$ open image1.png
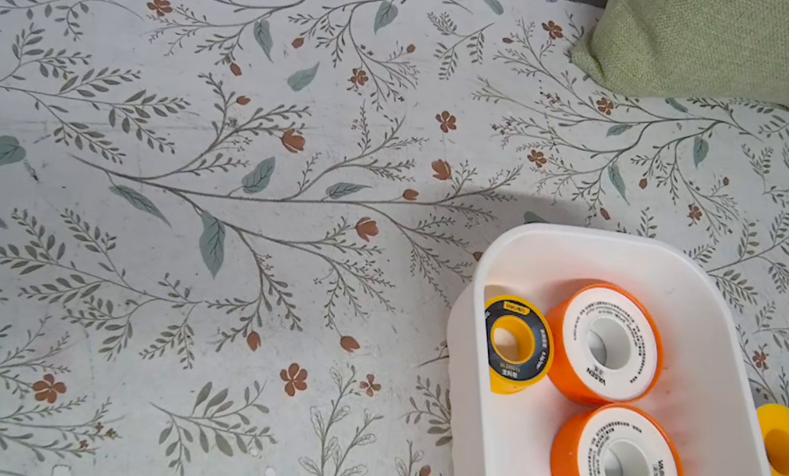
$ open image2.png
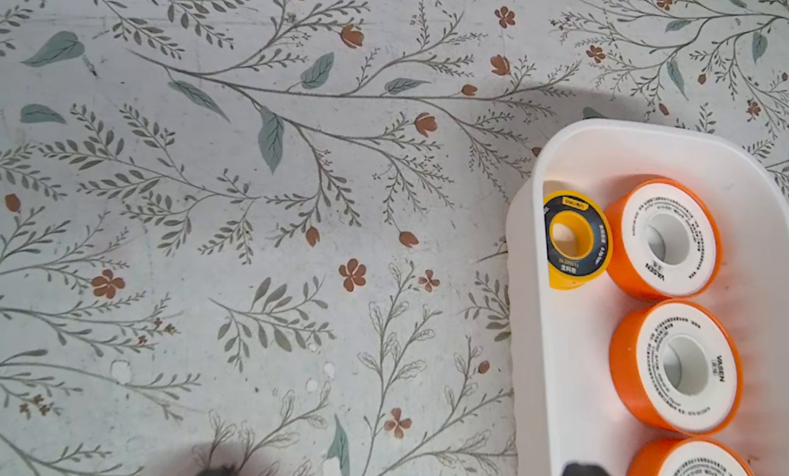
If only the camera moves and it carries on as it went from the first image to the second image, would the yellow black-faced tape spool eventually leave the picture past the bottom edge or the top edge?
the top edge
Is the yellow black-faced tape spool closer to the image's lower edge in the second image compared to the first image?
no
